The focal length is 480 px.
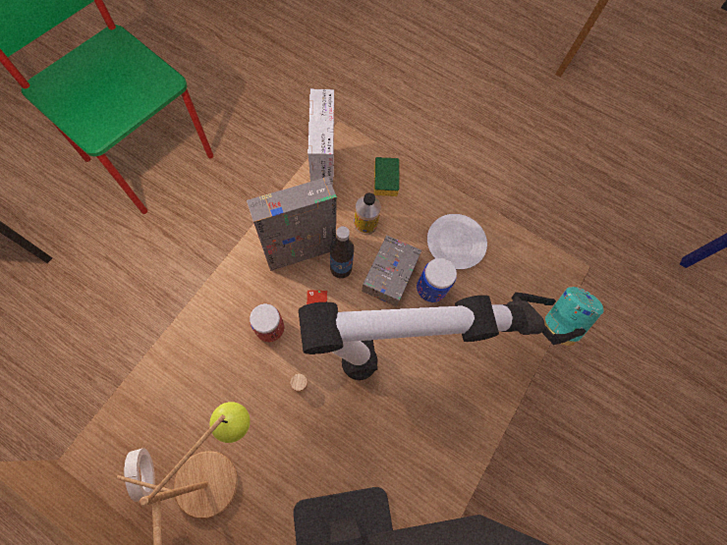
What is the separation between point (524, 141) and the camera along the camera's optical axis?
2289mm

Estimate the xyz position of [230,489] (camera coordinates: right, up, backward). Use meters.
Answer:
(-0.306, -0.498, -1.094)

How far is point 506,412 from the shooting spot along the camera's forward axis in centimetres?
120.7

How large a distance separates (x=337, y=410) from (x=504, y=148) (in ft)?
5.250

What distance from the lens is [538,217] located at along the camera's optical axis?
2152mm

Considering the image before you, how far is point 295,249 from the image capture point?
4.029 feet

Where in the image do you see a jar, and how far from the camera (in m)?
[266,322], 1.143 m

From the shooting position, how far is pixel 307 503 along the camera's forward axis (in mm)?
1098

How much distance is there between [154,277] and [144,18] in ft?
4.624

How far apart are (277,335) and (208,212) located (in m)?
1.060

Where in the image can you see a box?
(296,222)

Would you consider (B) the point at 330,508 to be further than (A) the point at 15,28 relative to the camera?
No

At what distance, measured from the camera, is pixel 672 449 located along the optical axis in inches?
72.39

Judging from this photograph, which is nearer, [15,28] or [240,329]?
[240,329]

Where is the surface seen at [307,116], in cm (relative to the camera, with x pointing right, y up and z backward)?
(-26.3, 73.8, -226.5)

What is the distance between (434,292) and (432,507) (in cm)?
50.8

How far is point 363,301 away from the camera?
1284 millimetres

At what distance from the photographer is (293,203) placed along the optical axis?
103.7cm

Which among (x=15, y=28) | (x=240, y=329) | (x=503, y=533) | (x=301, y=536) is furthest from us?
(x=15, y=28)
